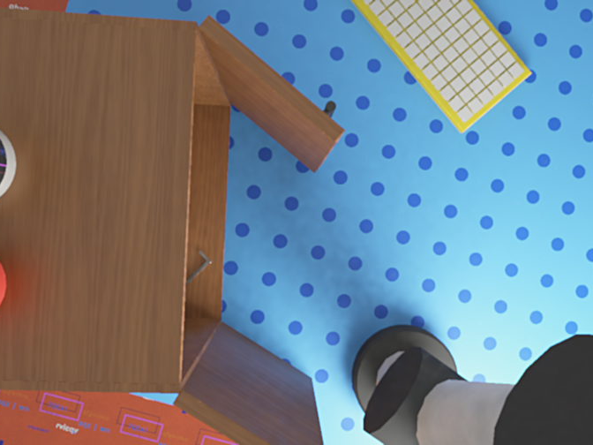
Need depth of the hex key at (x=199, y=267) from the camera. (Unit: inches) A rough figure will do. -> around 31 inches
From this vantage point, how far off is the spot at pixel (x=521, y=297)? (Unit: inches) A rough figure will do. -> around 32 inches
Depth to the spot at pixel (x=76, y=195), please. (Unit: inches) A rough figure will do. -> around 19 inches
Based on this photo, what's the distance between the hex key at (x=199, y=267) and the spot at pixel (x=76, y=195)? (Unit: inches) A rough figure will do. -> around 13 inches
Depth ordering question: the spot at pixel (x=380, y=389) in front of the spot at pixel (x=430, y=17) relative to the camera? Return a boolean. -> true
